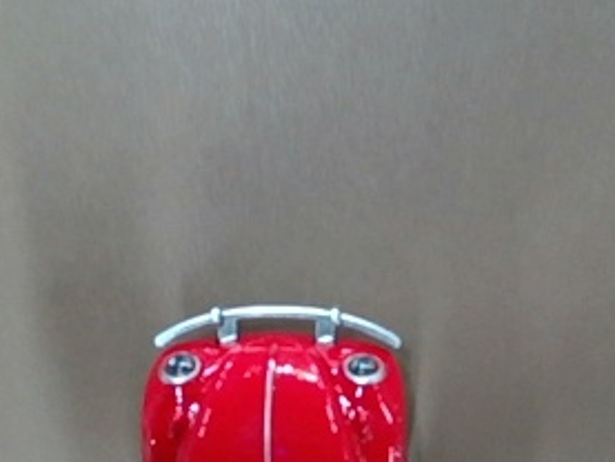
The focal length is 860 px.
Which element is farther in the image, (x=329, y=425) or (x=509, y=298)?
(x=509, y=298)

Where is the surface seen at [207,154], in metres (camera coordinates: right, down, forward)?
(-0.018, -0.013, 0.158)

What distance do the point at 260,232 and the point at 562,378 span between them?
0.061m

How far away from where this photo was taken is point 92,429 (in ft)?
0.529

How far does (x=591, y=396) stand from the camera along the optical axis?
155mm

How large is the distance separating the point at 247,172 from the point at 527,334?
59 mm

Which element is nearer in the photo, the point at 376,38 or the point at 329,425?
the point at 329,425

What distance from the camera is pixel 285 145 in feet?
0.514

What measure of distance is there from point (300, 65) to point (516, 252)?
2.00 inches

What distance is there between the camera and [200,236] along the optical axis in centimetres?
15.8

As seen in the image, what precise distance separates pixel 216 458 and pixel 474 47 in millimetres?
83

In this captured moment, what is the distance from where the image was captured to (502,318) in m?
0.155

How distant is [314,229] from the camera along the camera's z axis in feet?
0.515

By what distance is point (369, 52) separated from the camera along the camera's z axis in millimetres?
155

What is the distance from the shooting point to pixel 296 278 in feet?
0.517

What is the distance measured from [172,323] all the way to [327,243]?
3.2cm

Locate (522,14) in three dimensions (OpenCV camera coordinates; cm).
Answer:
(3.8, -3.7, 15.3)

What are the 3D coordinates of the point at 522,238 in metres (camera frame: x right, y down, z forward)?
(0.039, 0.002, 0.155)

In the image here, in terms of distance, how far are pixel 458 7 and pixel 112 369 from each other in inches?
3.56

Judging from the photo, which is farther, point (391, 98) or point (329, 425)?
point (391, 98)

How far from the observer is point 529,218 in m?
0.154
